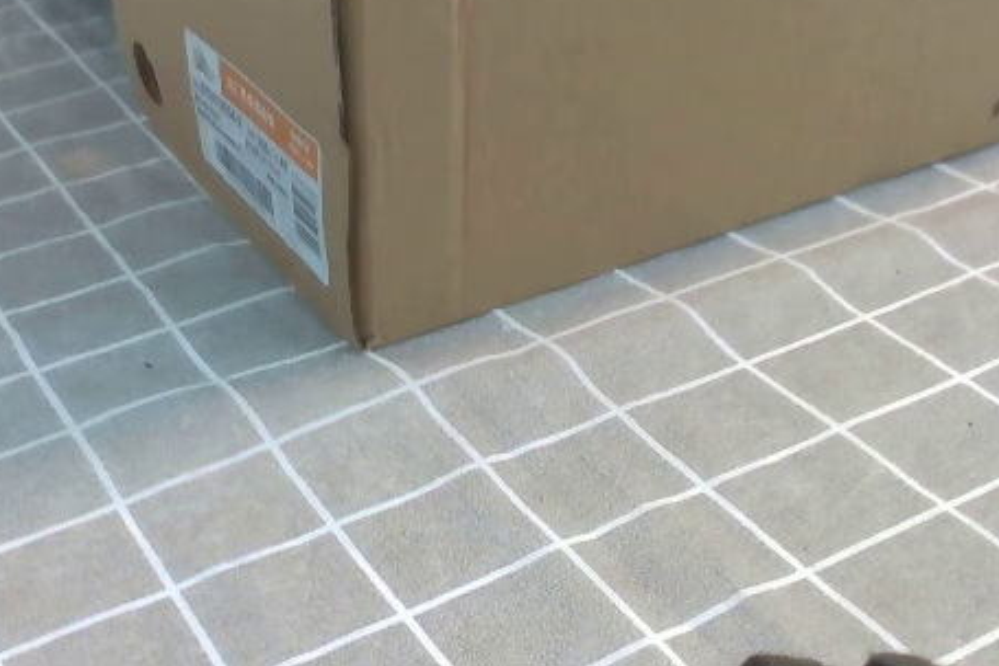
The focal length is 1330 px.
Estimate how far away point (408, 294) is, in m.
0.418
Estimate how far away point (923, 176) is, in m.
0.490
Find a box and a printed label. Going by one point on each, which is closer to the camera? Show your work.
Box: at (454, 123), depth ≈ 38.6 cm
Printed label: at (259, 150), depth ≈ 44.1 cm
Depths: 38.6 < 44.1
Closer: box
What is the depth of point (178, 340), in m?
0.440
